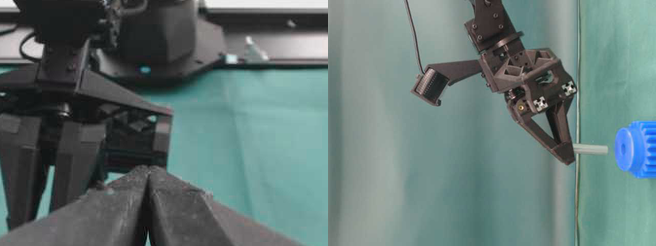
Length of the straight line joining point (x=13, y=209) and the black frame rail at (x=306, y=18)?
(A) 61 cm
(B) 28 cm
A
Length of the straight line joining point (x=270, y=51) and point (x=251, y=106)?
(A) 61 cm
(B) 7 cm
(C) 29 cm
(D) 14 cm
D
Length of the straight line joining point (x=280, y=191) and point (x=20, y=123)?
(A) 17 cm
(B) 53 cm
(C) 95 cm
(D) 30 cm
D
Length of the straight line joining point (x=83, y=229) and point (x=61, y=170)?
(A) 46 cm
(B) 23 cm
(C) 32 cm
B
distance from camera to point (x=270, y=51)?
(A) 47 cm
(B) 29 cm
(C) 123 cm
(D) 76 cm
D
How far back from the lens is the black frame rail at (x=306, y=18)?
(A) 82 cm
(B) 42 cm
A
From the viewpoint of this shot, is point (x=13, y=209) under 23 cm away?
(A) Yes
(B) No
B
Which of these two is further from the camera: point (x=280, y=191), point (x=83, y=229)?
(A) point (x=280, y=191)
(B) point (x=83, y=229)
A
